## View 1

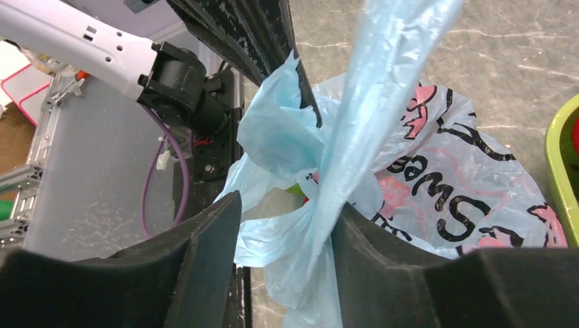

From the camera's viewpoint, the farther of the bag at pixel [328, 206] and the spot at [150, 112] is the spot at [150, 112].
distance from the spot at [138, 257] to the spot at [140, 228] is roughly 0.47 meters
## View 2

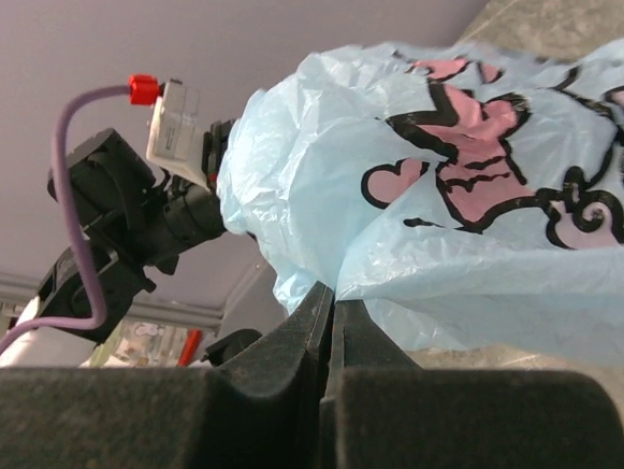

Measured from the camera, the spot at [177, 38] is 0.54 meters away.
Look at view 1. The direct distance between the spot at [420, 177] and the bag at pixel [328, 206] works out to 0.14 meters.
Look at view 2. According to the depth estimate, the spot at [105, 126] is 0.61 meters from the camera.
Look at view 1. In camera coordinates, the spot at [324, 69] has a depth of 0.45 meters.
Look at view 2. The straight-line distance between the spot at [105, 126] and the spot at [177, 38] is 0.15 meters.
